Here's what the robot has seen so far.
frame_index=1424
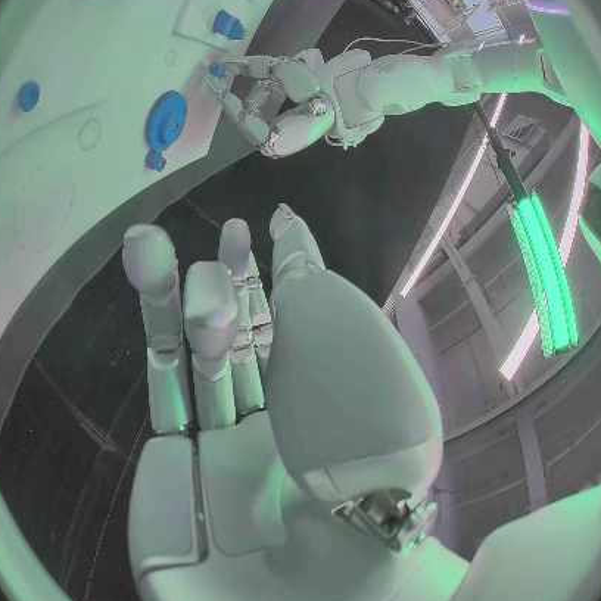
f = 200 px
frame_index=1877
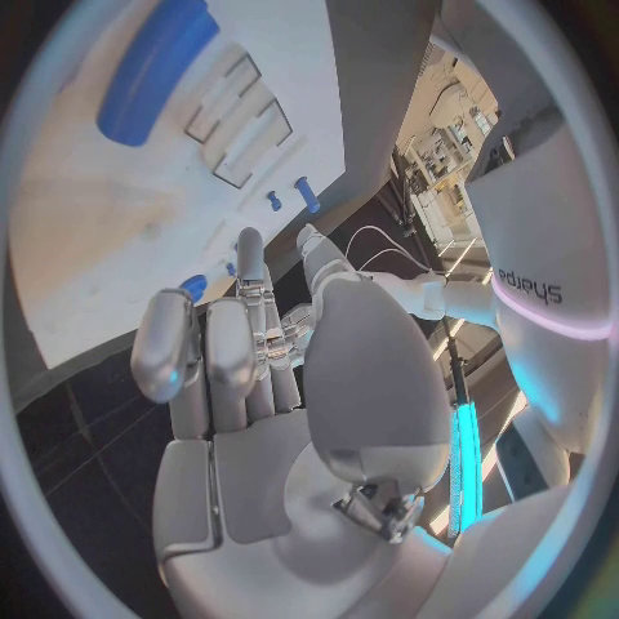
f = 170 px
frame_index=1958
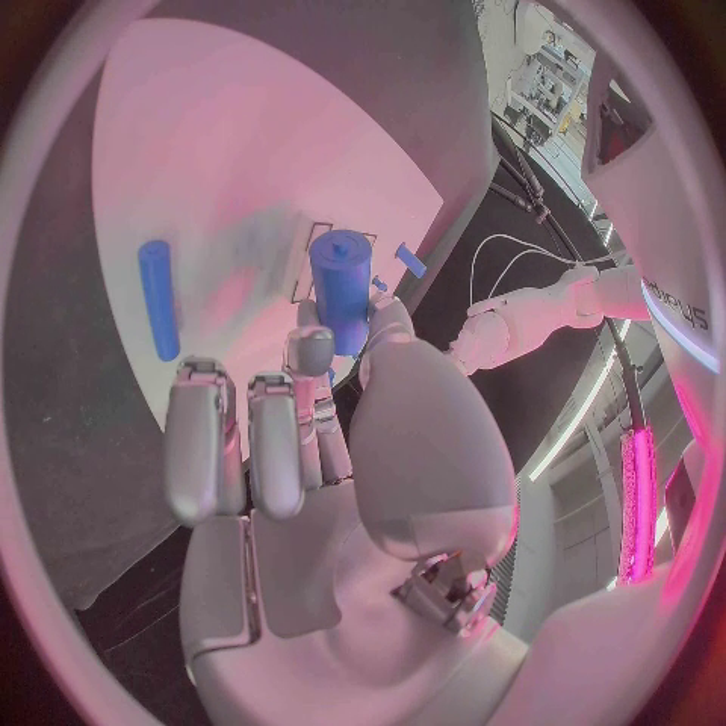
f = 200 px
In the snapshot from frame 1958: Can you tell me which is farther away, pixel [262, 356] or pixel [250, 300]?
pixel [262, 356]
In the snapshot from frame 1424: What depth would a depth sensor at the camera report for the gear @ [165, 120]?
0.155 m
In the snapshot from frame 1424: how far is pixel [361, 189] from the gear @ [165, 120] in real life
0.950 m
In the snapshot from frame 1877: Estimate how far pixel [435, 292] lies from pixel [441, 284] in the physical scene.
0.030 m
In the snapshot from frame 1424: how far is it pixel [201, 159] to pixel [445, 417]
2.367 m
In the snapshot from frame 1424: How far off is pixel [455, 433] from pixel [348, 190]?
1.748 m
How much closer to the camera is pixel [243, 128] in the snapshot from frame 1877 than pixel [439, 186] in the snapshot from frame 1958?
0.144 m
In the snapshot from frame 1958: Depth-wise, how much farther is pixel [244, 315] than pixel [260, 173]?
0.052 m
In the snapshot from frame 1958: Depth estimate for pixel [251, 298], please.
0.128 m
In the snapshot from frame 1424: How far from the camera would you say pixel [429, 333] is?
2.215 m
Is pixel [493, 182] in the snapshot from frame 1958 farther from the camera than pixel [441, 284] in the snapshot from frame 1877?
yes
